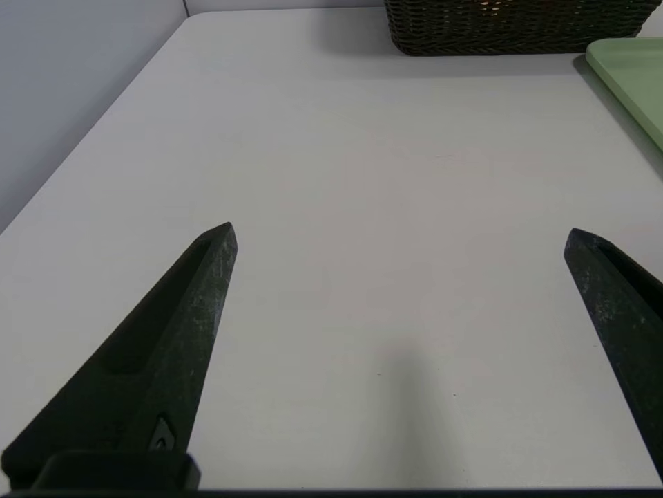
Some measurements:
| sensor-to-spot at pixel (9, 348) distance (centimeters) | 22.0 |
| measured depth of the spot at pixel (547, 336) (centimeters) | 19.6 |
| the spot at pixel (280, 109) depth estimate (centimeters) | 37.3 |
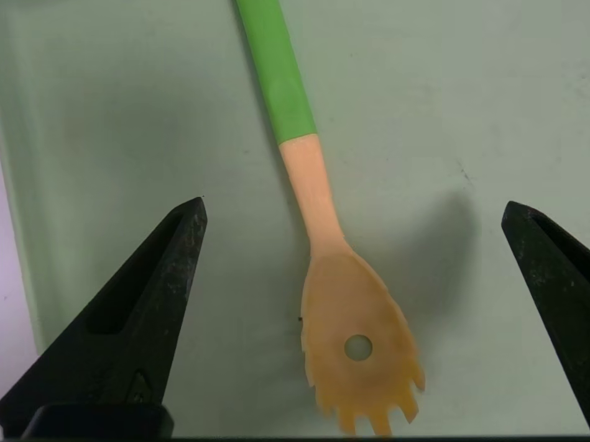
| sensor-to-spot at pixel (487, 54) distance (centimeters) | 14.3 |
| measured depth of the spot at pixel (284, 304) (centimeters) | 14.4 |
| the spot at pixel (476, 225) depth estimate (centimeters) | 14.0 |
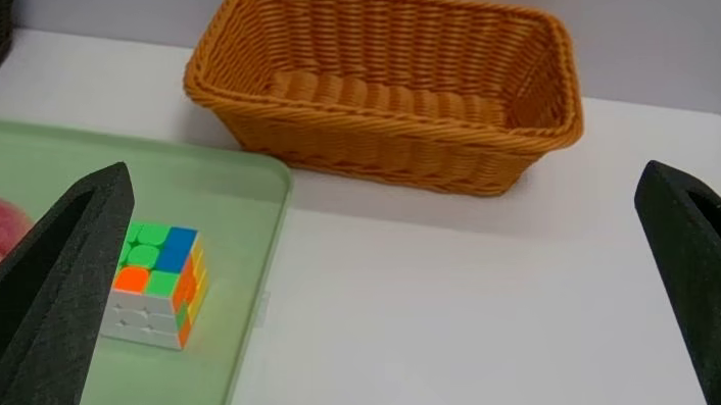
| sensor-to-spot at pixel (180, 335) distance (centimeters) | 40.6 |
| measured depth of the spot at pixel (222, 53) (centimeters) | 53.2 |
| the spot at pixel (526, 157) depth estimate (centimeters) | 47.6 |
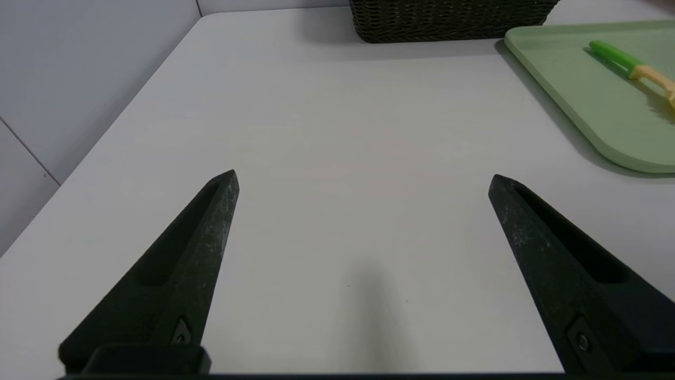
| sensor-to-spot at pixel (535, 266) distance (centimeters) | 9.6 |
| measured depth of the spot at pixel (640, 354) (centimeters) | 6.2 |
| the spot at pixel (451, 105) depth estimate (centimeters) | 32.4 |
